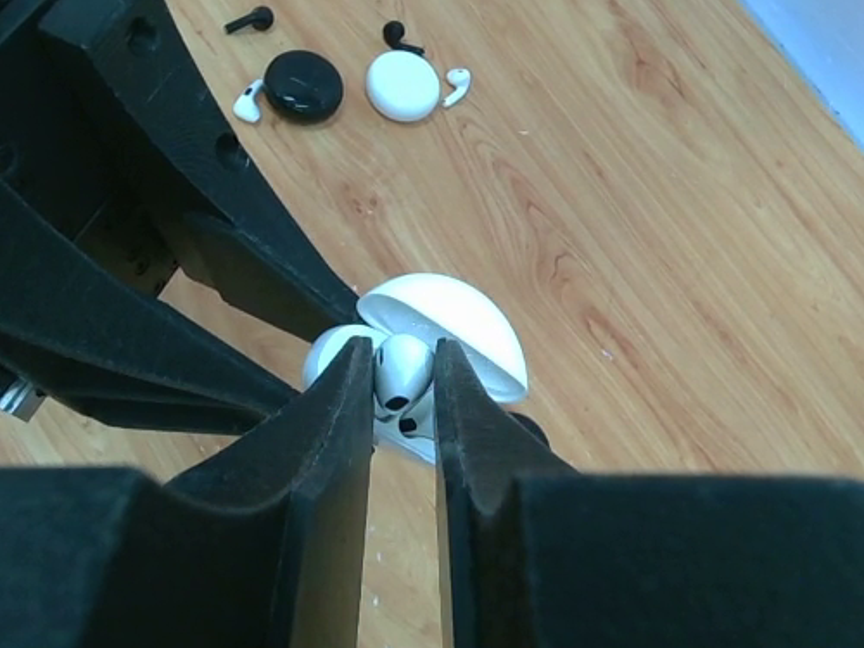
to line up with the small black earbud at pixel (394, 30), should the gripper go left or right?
left
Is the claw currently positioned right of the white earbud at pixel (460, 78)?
no
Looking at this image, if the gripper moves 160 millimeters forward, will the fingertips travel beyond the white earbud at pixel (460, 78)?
no
